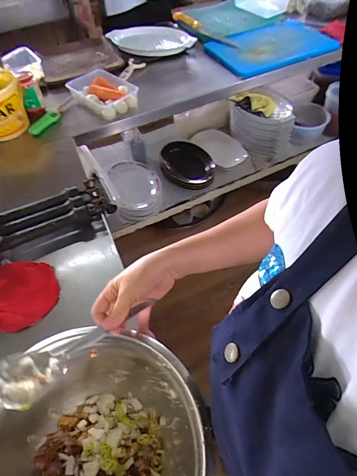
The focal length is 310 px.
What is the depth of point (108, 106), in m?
1.029
